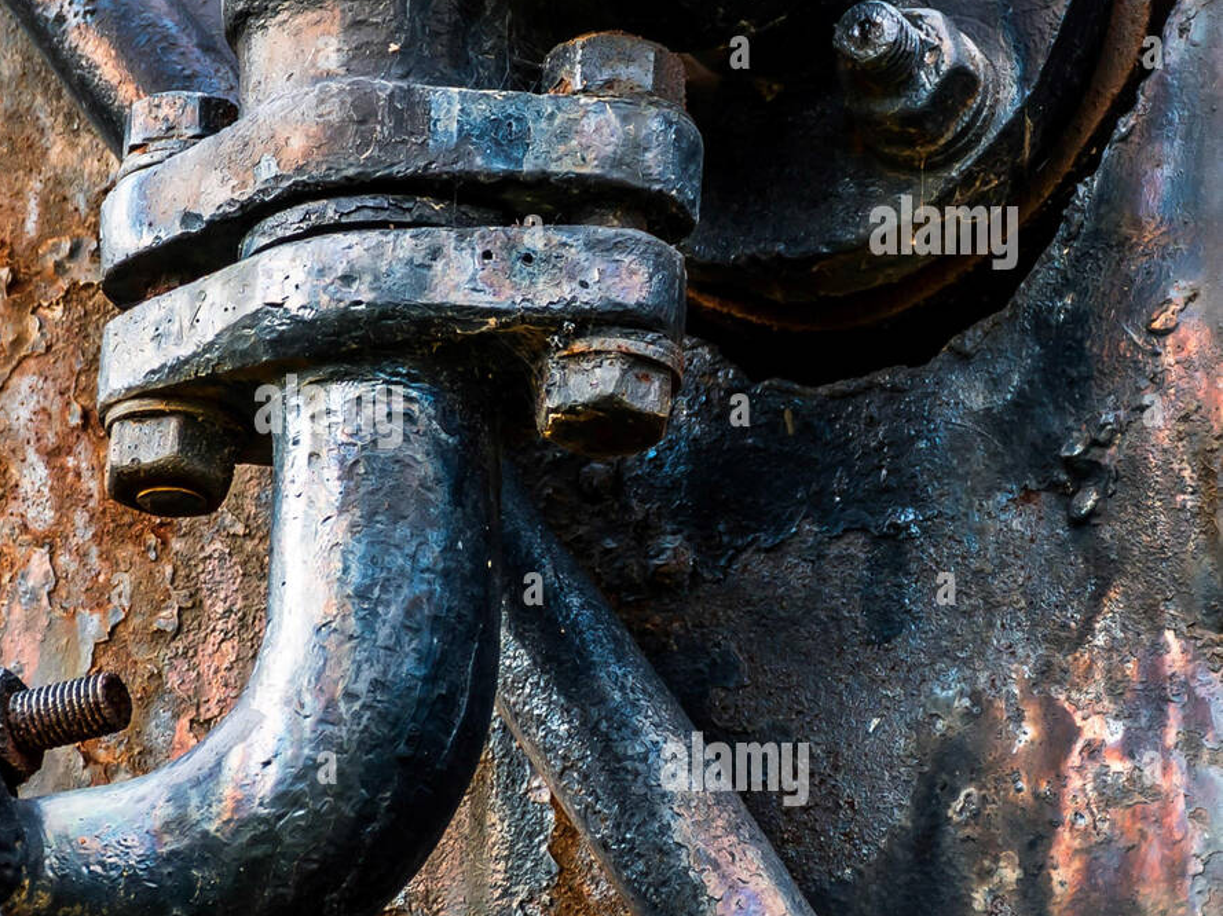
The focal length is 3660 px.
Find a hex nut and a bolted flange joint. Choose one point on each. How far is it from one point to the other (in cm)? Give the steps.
Hex nut: pixel (914, 80), depth ≈ 86.9 cm
Bolted flange joint: pixel (611, 359), depth ≈ 79.5 cm
Offset in the image plane ≈ 10.4 cm
Depth offset = 86.9 − 79.5 = 7.4 cm
Straight-line distance = √(offset in the image plane² + depth offset²) = √(10.4² + 7.4²) = 12.8 cm
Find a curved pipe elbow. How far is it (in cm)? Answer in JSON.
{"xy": [306, 714], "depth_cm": 77.8}
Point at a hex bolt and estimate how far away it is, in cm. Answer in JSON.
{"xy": [32, 715], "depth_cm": 79.2}
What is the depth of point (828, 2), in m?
0.87
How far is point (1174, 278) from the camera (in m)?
0.88
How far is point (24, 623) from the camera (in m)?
0.98
